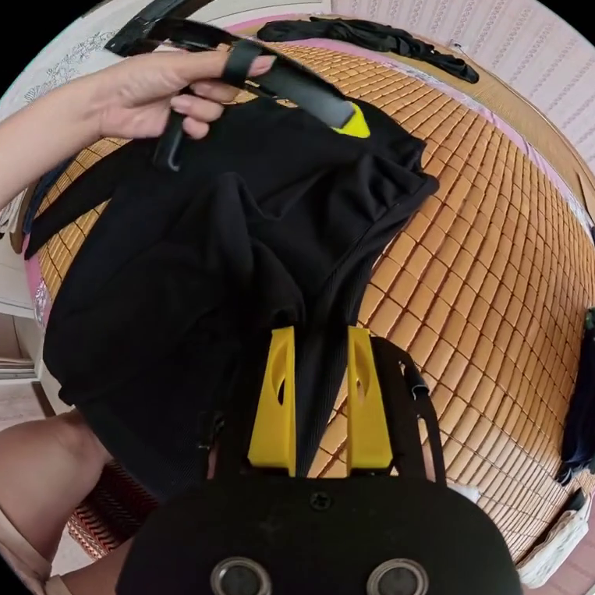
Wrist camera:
* **camera range to the surface at (x=438, y=163):** 18.3 centimetres
* **farthest of the surface at (x=317, y=512) and the surface at (x=483, y=179):** the surface at (x=483, y=179)
* **depth at the surface at (x=483, y=189):** 17.4 centimetres
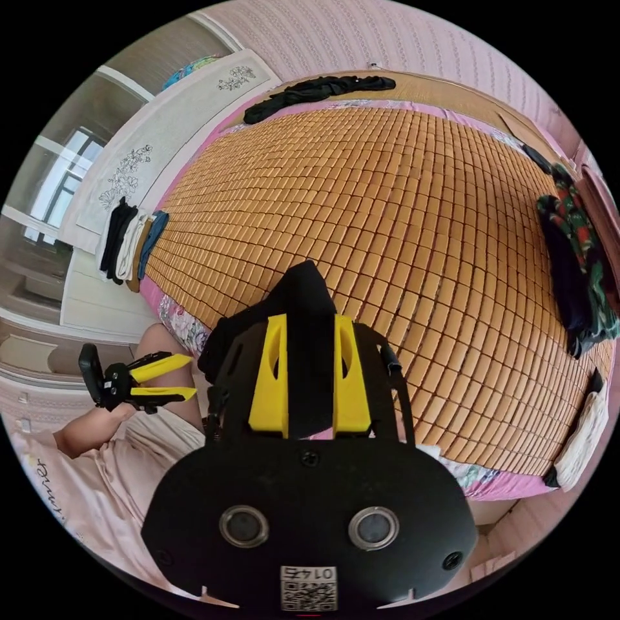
* **camera range to the surface at (x=318, y=204):** 30.1 centimetres
* **farthest of the surface at (x=418, y=256) and the surface at (x=169, y=312):** the surface at (x=169, y=312)
* **depth at the surface at (x=438, y=258):** 21.5 centimetres
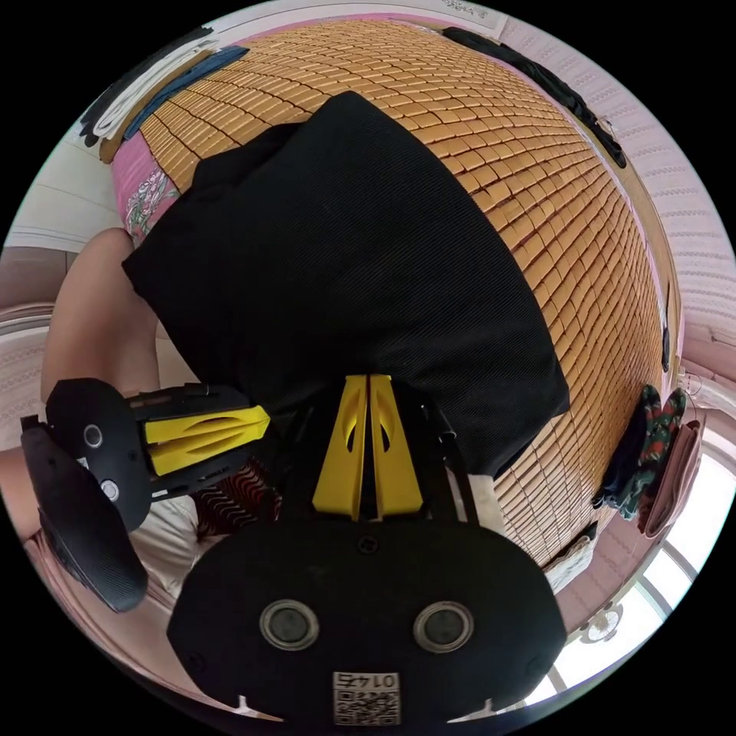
* **camera range to the surface at (x=549, y=369):** 16.3 centimetres
* **depth at the surface at (x=400, y=236):** 13.2 centimetres
